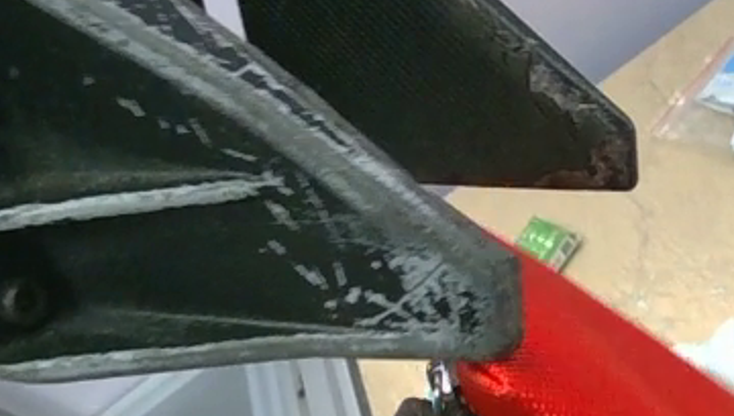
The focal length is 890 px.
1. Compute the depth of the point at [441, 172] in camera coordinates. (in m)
Approximately 0.168 metres.
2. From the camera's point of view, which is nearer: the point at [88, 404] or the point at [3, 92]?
The point at [3, 92].
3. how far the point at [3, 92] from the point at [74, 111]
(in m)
Approximately 0.012 metres.
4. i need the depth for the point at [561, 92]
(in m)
Approximately 0.151 metres.
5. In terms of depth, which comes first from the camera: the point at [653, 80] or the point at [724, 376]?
The point at [724, 376].
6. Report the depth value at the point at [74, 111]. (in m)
Approximately 0.119 metres.
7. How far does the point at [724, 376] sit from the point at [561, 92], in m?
Approximately 0.320 metres.
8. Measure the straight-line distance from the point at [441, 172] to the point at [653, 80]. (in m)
Approximately 0.497 metres.
